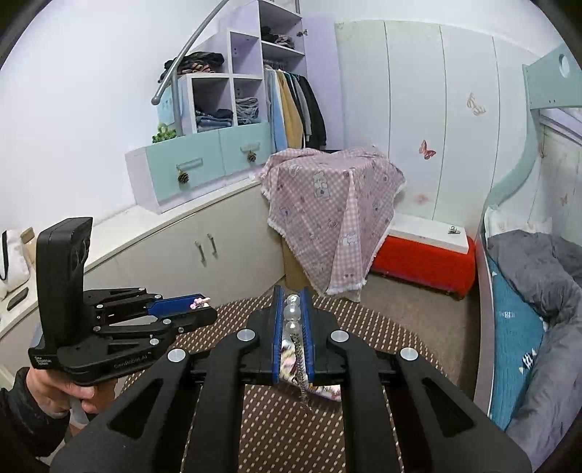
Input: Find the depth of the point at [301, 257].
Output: 49.4 inches
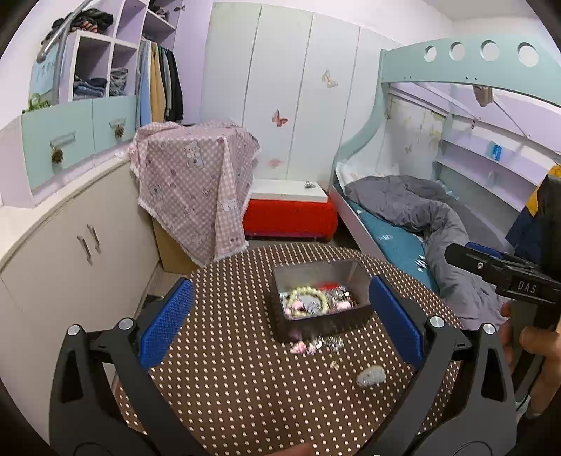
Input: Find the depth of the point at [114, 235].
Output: 27.9 inches
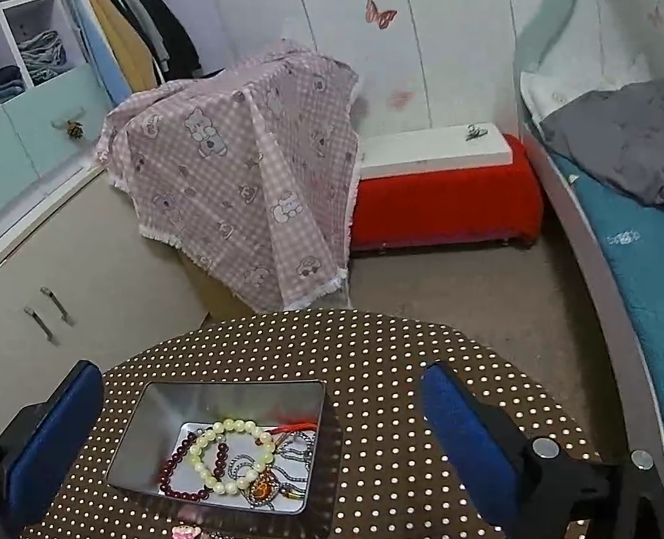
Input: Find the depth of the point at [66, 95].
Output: 34.7 inches
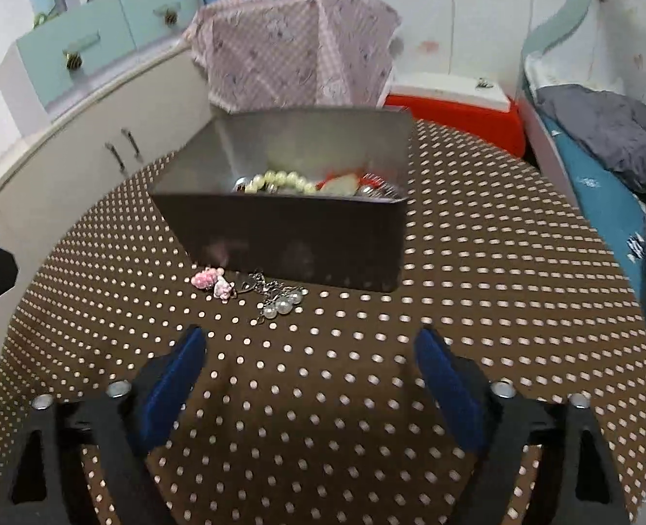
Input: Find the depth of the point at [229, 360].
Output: 6.1 inches
